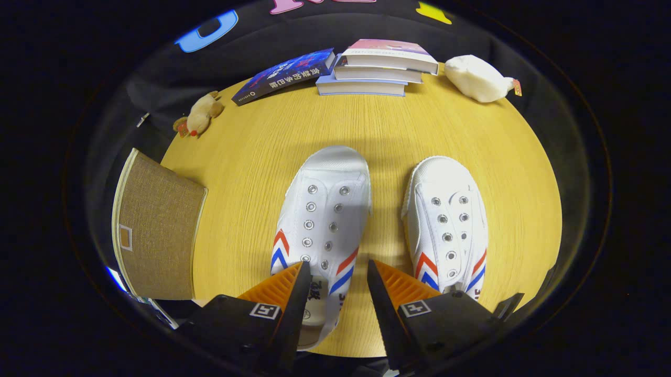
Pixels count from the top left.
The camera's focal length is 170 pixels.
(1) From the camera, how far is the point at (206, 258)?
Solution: ~207mm
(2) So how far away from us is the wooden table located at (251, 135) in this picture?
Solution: ~278mm
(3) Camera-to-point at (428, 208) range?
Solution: ~135mm
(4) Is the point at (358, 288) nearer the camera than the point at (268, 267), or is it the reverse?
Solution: the point at (358, 288)
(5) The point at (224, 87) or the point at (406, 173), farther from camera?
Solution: the point at (224, 87)
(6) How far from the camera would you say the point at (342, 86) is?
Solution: ~254mm
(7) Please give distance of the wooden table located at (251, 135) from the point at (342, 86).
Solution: ~199mm
